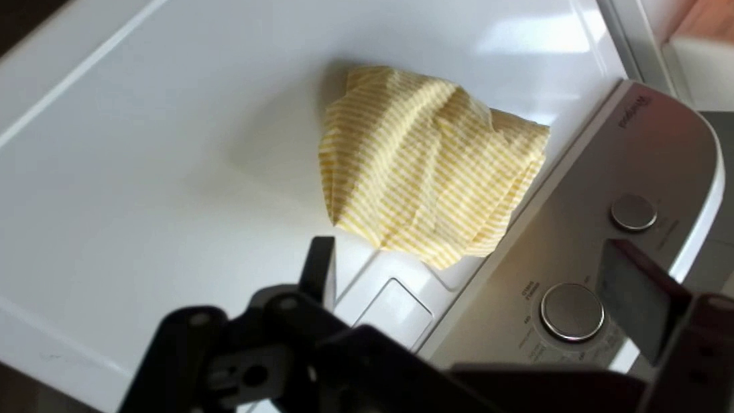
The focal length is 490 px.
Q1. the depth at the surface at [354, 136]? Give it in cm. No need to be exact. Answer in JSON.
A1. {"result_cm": 42}

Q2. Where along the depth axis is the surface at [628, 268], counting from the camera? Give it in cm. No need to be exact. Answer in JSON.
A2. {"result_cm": 14}

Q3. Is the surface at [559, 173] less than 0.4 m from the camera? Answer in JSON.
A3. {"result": false}

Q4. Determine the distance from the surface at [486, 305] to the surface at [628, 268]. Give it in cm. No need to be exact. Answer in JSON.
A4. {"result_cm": 44}

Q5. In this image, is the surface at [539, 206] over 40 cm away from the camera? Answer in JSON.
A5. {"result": true}

